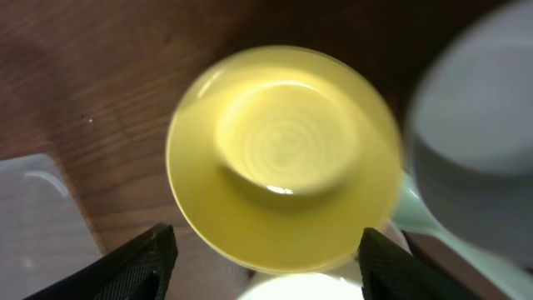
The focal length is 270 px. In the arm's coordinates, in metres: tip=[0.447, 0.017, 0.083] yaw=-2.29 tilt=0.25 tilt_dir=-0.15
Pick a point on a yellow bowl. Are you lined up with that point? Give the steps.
Yellow bowl: pixel (284, 155)
Going straight down, the gripper lands at: (282, 172)
Gap right in the picture ≈ 0.000 m
Gap up in the picture ≈ 0.012 m
Picture right, in the arm's axes = (cos(yaw), sin(yaw)) = (cos(-2.29), sin(-2.29)) = (-0.659, -0.752)
Picture up, in the arm's axes = (-sin(yaw), cos(yaw)) = (0.752, -0.659)
Move = gap right × picture right + gap up × picture up = 0.000 × (-0.659, -0.752) + 0.012 × (0.752, -0.659) = (0.009, -0.008) m
New position = tip + move = (0.447, 0.017) + (0.009, -0.008) = (0.456, 0.009) m
Distance to move = √(0.009² + (-0.008)²) = 0.012 m
Lined up (within 0.02 m)? 0.012 < 0.02, so yes
